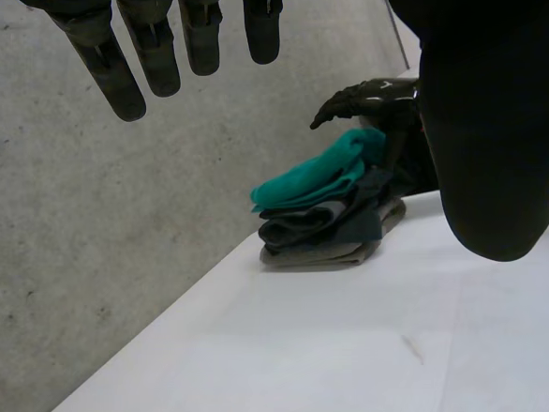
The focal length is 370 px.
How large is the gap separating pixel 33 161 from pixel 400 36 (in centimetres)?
239.3

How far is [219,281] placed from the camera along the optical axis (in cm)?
75.2

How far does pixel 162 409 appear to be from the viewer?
17.07 inches

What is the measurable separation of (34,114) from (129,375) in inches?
17.74

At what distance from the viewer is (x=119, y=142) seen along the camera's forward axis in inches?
28.45

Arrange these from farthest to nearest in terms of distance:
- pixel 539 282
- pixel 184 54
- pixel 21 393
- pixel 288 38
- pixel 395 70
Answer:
pixel 395 70
pixel 288 38
pixel 184 54
pixel 21 393
pixel 539 282

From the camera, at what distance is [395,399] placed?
31.5 cm

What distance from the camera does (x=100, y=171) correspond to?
681 mm

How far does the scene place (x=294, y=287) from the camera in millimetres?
580

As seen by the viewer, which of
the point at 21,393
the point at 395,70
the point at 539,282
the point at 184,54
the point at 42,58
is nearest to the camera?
the point at 539,282

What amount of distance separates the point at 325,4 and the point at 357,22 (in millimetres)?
352

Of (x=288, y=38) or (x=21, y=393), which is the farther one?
(x=288, y=38)

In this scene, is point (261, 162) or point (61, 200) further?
point (261, 162)

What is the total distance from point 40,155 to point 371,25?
6.634ft

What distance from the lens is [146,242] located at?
2.390 ft

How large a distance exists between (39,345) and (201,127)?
56.5cm

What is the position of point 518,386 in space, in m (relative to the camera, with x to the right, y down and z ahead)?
(0.187, 0.138, 0.281)

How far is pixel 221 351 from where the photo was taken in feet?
1.632

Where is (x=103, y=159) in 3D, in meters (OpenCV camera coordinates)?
(-0.322, -0.088, 0.690)

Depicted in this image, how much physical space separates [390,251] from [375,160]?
14.0 centimetres

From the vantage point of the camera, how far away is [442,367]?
0.325 m

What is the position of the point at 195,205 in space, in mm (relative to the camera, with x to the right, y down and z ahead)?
(-181, -2, 843)
